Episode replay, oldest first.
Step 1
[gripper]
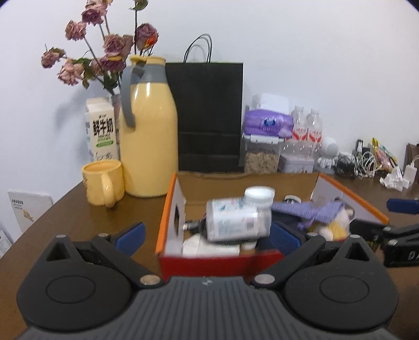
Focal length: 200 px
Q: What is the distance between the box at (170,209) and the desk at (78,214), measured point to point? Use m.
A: 0.229m
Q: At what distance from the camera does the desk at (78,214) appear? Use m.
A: 0.329m
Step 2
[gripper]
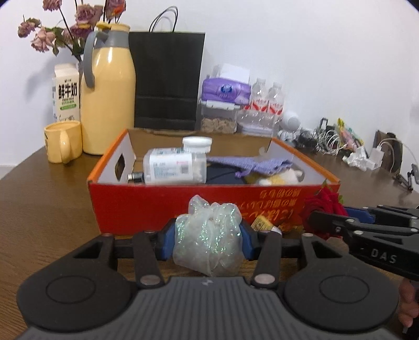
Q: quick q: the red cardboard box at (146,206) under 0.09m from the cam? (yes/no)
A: No
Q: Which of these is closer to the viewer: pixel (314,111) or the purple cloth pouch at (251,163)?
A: The purple cloth pouch at (251,163)
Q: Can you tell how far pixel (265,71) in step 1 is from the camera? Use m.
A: 0.569m
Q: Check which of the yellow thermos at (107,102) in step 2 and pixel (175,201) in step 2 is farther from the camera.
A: The yellow thermos at (107,102) in step 2
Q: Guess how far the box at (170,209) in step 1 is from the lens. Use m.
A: 0.253m
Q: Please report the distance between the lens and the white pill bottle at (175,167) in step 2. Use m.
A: 0.247m
